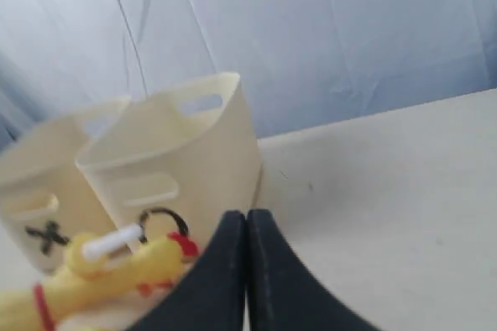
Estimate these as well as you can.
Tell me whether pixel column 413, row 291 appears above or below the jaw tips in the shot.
Pixel column 413, row 291 appears below the jaw tips in the shot.
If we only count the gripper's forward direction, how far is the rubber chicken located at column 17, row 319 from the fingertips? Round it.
The rubber chicken located at column 17, row 319 is 19 cm ahead.
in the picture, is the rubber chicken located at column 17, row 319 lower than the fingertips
Yes.
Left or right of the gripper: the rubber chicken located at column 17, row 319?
For the rubber chicken located at column 17, row 319, it's left.
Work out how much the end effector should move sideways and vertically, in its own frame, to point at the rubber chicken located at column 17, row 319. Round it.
Move the gripper 20 cm left and 21 cm down.
